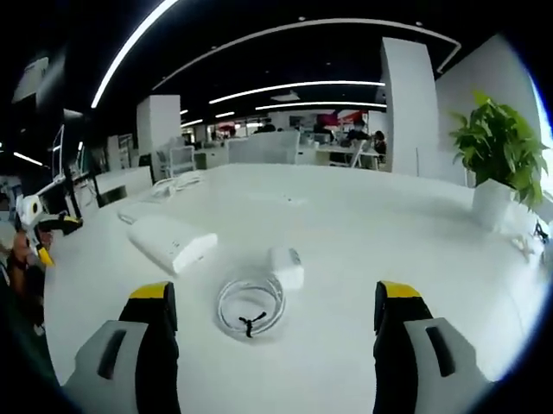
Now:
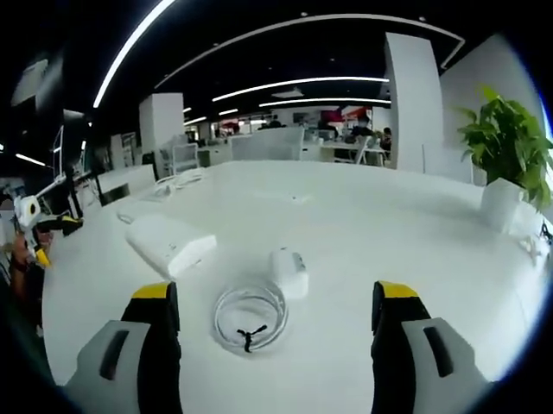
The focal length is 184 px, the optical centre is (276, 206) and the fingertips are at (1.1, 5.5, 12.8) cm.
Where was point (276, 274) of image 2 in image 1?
[274, 267]
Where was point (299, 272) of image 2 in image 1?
[295, 266]
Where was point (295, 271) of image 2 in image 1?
[292, 264]
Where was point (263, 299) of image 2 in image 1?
[262, 289]
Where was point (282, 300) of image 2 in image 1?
[280, 290]
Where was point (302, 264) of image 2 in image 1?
[298, 258]
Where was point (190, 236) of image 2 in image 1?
[192, 235]
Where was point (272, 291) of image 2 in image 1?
[271, 282]
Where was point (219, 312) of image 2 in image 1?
[222, 302]
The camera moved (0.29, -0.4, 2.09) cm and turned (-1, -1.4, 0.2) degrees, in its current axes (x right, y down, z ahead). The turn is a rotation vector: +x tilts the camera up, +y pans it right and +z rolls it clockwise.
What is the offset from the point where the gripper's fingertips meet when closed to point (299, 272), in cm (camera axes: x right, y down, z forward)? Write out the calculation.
Match in image 1: (295, 266)
Lens distortion: too large to triangulate
Depth by eye ≈ 16.4 cm
Right of the camera ≈ 2.2 cm
Down from the camera ≈ 6.3 cm
From the fingertips = (right, down, depth) - fingertips = (2.2, 6.3, 16.4) - (1.1, 5.5, 12.8) = (1.1, 0.8, 3.6) cm
Between the fingers? no
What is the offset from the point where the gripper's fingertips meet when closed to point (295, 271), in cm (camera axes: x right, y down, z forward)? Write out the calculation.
Match in image 1: (292, 264)
Lens distortion: too large to triangulate
Depth by eye ≈ 16.6 cm
Right of the camera ≈ 1.9 cm
Down from the camera ≈ 6.2 cm
From the fingertips = (right, down, depth) - fingertips = (1.9, 6.2, 16.6) - (1.1, 5.5, 12.8) = (0.8, 0.7, 3.8) cm
Between the fingers? no
